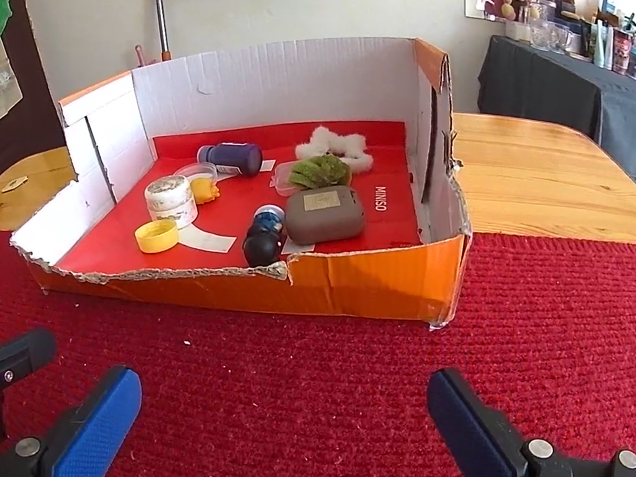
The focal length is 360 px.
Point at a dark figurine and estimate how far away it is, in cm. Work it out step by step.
Position in the image: (264, 239)
Edge pixels: (247, 231), (283, 243)
Size in pixels = √((283 - 247)² + (243 - 231)²) = 38 px
Real size ≈ 2.1 cm
Distance from the camera = focal length · real size / size in pixels = 360 · 2.1 / 38 = 19.9 cm
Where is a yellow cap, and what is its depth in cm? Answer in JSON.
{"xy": [157, 236], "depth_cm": 23.1}
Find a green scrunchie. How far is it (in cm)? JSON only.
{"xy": [320, 169], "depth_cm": 24.1}
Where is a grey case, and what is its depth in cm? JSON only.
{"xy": [324, 215], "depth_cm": 21.2}
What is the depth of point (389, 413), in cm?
14.1
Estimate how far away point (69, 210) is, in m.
0.258
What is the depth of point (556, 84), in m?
0.585
